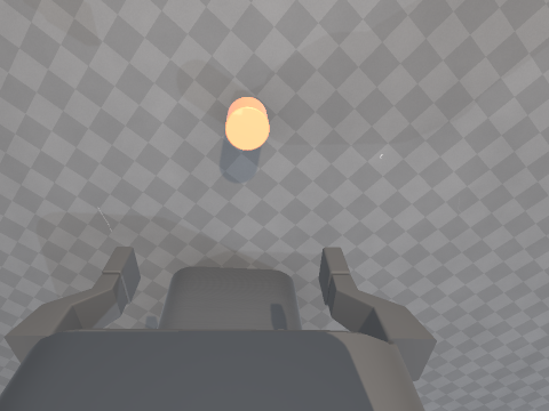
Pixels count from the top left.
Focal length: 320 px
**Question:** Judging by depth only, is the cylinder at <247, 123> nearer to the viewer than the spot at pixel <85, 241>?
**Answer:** Yes.

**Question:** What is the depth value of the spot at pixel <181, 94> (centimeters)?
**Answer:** 18.9

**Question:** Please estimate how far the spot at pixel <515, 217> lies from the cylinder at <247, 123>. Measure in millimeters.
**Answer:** 215

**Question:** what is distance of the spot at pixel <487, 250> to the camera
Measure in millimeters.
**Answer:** 271

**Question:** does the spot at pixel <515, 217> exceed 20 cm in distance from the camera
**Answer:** Yes.

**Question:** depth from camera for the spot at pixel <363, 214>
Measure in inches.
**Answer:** 9.6

